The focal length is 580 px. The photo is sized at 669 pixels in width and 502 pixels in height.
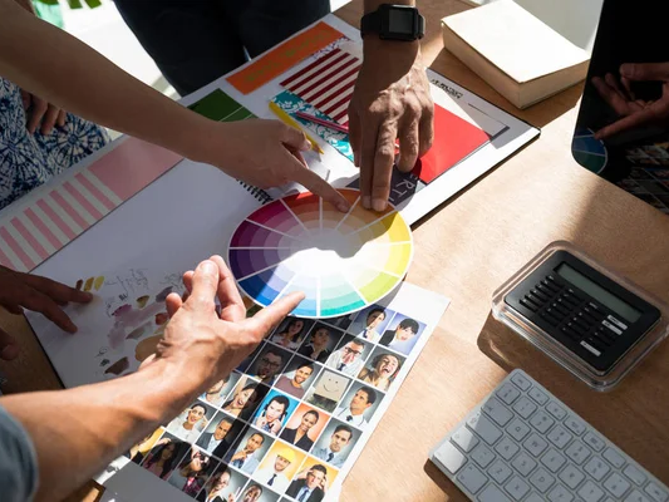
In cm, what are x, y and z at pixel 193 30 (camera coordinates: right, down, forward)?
(-29, -45, 118)

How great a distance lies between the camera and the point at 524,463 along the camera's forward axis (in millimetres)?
585

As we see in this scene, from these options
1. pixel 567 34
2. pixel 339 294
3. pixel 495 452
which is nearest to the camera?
pixel 495 452

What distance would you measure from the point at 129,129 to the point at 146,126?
0.09ft

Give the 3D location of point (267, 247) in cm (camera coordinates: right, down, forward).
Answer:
(-9, 0, 78)

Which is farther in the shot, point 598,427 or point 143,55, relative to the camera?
point 143,55

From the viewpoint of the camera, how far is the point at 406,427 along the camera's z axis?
0.63 metres

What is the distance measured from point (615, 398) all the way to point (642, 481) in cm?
9

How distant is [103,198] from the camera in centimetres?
89

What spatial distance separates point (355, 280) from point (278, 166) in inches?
7.8

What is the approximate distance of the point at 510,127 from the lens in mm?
884

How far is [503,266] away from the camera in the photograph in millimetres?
740

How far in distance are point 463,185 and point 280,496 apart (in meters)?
0.48

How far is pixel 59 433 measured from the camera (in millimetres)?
453

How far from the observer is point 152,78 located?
2.10m

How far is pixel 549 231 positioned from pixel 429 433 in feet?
1.04

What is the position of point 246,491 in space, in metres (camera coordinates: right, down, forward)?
(-0.09, 0.25, 0.60)

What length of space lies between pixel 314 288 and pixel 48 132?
609 mm

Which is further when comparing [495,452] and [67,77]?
[67,77]

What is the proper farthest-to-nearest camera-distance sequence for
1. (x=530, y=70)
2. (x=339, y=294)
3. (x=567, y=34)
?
(x=567, y=34)
(x=530, y=70)
(x=339, y=294)

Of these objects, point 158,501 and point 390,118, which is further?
point 390,118

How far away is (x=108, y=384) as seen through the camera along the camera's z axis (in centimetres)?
52

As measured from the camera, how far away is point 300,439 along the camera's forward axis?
63 cm
